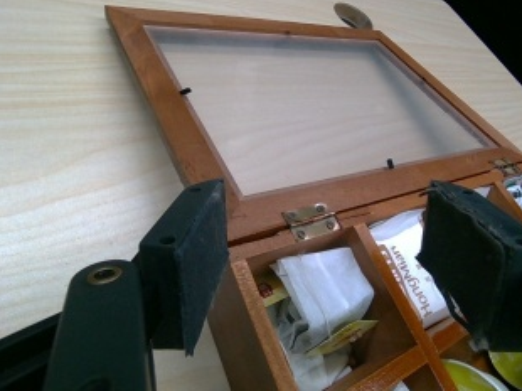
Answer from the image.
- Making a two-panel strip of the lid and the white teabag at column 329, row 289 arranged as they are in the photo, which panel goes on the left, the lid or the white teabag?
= the lid
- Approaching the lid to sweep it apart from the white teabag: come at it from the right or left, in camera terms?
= right
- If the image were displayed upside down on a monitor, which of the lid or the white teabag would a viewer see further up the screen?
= the white teabag
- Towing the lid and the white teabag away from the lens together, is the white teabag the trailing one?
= yes
